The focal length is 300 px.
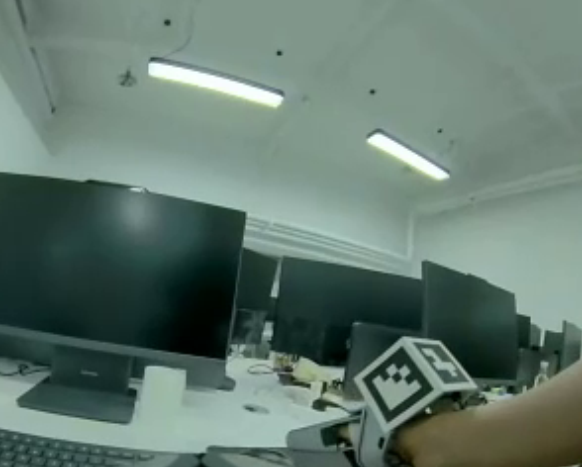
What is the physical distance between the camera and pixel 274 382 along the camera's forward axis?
93.9cm

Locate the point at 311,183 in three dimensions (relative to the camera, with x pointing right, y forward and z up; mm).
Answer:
(298, 4407, 709)

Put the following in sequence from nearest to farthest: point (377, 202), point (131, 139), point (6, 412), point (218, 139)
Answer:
point (6, 412)
point (131, 139)
point (218, 139)
point (377, 202)

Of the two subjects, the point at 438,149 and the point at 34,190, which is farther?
the point at 438,149

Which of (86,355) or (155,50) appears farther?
(155,50)

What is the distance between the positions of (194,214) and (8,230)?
370mm

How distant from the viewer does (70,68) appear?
281.8cm

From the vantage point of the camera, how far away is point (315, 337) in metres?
1.099

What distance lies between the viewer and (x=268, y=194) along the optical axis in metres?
4.052

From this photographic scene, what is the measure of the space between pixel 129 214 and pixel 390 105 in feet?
12.318

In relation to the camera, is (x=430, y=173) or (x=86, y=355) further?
(x=430, y=173)

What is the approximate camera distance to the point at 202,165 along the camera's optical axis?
377.2 cm

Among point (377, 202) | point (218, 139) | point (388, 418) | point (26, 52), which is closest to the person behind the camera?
point (388, 418)

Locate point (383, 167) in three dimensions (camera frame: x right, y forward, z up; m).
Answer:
(1.385, 4.728, 1.004)

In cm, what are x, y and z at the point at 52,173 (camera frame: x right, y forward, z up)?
(-278.9, 293.8, 90.5)

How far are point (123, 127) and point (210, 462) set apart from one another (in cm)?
424.3

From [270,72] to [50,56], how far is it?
2483mm

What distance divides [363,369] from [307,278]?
1.292 feet

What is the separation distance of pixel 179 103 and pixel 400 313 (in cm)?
357.3

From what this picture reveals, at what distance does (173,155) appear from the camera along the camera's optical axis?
364.1 centimetres

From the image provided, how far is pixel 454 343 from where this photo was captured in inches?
31.77

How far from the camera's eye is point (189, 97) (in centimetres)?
350.8

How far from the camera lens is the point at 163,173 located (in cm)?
352.1
